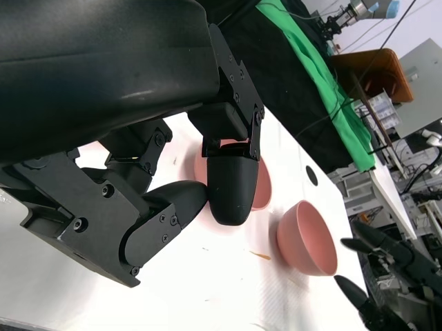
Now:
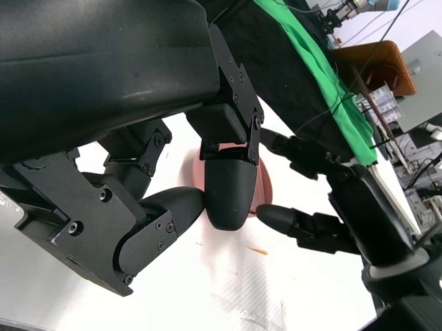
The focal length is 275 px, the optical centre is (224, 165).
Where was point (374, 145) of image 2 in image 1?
[372, 150]
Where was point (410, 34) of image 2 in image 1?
[408, 42]
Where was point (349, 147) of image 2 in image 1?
[347, 153]
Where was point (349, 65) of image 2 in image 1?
[348, 71]
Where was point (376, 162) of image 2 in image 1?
[373, 167]
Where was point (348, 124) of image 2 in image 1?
[347, 130]
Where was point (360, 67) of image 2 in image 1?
[359, 74]
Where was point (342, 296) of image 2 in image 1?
[342, 301]
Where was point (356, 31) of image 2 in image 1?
[355, 38]
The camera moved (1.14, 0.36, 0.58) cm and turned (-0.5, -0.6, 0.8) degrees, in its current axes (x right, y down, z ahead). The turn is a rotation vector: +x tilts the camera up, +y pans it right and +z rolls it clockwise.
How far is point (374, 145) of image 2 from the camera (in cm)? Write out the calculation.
Same point in image 1: (372, 150)
Lens distortion: small
With the camera's turn undone = (372, 150) rotated by (0.5, 0.6, -0.8) degrees = (376, 145)
Parallax in x = 376 - 374 = 2 px, too small to triangulate
Estimated depth ≈ 114.8 cm
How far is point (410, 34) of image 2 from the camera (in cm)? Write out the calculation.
Same point in image 1: (408, 42)
Lens distortion: small
With the camera's turn undone = (408, 42) rotated by (0.5, 0.6, -0.8) degrees = (411, 36)
Parallax in y = 36 - 34 = 2 px, too small to triangulate
Estimated depth ≈ 180.7 cm
